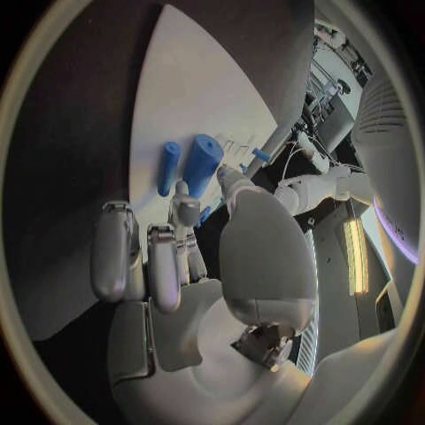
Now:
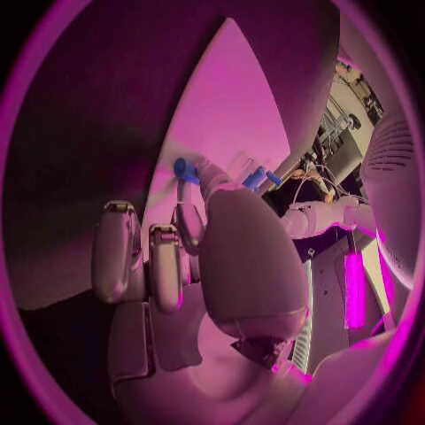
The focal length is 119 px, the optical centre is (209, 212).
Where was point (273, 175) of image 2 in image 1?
[260, 152]
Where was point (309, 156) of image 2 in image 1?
[299, 126]
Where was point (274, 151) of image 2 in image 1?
[258, 127]
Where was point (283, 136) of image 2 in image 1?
[265, 110]
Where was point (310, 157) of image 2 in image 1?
[300, 127]
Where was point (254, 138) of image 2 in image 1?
[231, 116]
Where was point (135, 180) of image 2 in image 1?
[113, 182]
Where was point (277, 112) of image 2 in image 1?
[253, 86]
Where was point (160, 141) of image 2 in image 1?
[128, 139]
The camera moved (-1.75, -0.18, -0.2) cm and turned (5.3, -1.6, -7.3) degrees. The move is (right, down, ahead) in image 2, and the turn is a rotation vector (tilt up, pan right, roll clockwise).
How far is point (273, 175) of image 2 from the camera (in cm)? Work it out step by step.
Match in image 1: (260, 152)
Lens distortion: too large to triangulate
Estimated depth: about 27.6 cm
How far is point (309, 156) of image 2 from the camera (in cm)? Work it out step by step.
Match in image 1: (299, 126)
Lens distortion: too large to triangulate
Estimated depth: about 59.7 cm
